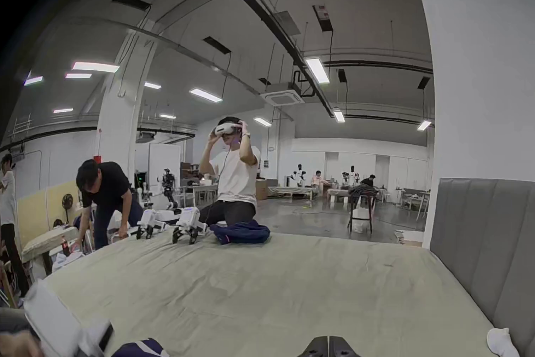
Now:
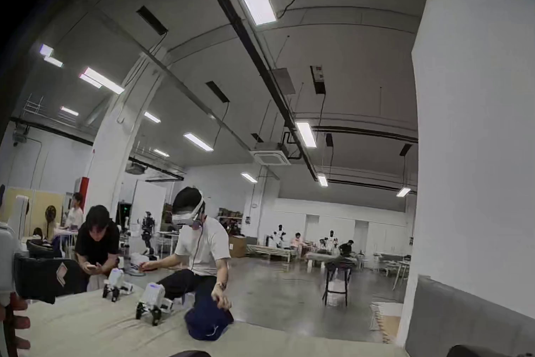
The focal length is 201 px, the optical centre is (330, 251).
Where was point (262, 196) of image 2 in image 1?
[278, 138]
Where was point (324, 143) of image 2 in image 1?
[337, 79]
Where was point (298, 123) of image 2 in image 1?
[308, 60]
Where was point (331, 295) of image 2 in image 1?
[356, 222]
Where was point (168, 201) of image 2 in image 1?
[183, 160]
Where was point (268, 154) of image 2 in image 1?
[280, 95]
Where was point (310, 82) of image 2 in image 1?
[315, 21]
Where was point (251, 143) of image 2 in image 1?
[261, 87]
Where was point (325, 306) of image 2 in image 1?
[351, 233]
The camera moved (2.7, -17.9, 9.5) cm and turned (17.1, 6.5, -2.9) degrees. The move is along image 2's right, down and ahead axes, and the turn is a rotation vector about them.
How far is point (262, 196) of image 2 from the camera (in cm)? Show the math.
Match in image 1: (278, 138)
Lens distortion: too large to triangulate
Depth by eye: about 906.4 cm
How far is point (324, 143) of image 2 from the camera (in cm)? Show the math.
Match in image 1: (337, 79)
Lens distortion: too large to triangulate
Depth by eye: about 805.5 cm
